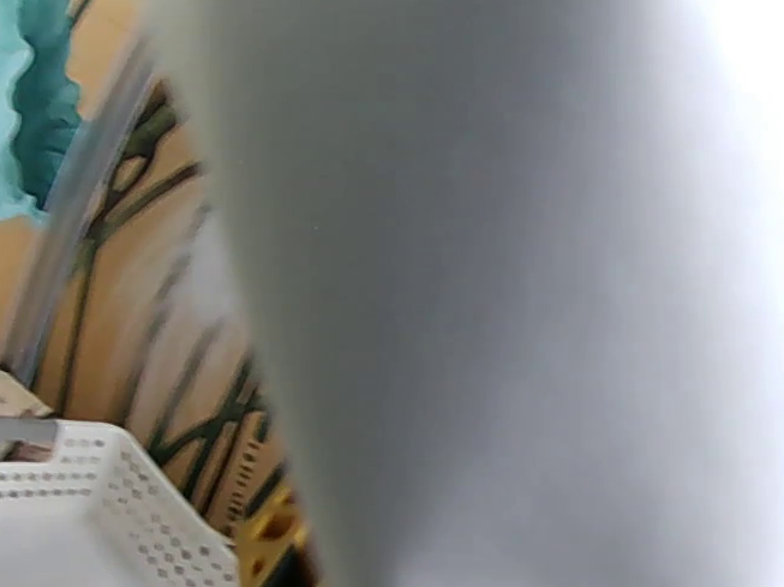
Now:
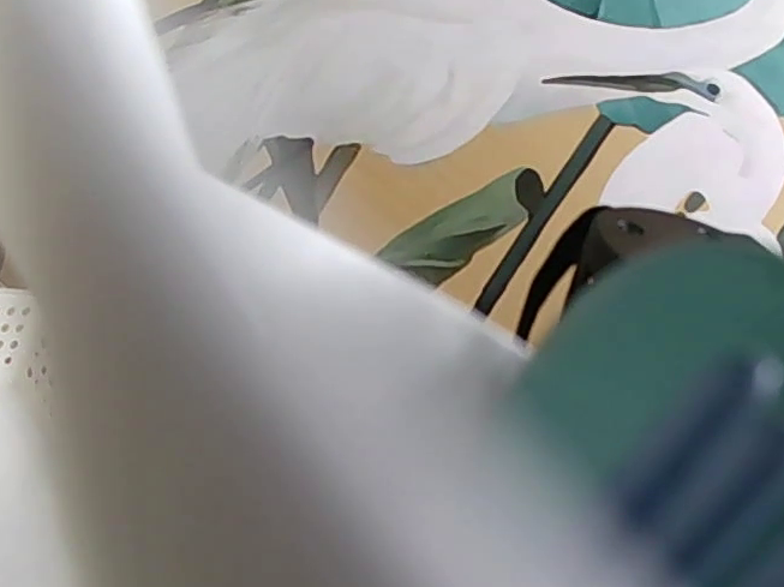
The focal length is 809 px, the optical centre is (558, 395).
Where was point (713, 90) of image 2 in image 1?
hidden
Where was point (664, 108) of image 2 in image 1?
hidden
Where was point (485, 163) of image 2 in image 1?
hidden
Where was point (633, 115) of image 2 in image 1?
hidden
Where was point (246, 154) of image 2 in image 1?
hidden
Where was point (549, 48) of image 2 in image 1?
hidden
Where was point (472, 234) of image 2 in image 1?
hidden
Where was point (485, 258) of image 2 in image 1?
hidden
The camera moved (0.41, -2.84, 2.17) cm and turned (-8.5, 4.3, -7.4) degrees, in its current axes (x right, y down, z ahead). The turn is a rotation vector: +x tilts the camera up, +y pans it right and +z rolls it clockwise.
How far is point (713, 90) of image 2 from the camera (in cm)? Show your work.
In image 1: hidden, so can't triangulate
Depth by eye ≈ 64.4 cm
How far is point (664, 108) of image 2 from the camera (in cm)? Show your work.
In image 1: hidden, so can't triangulate
Depth by eye ≈ 64.9 cm
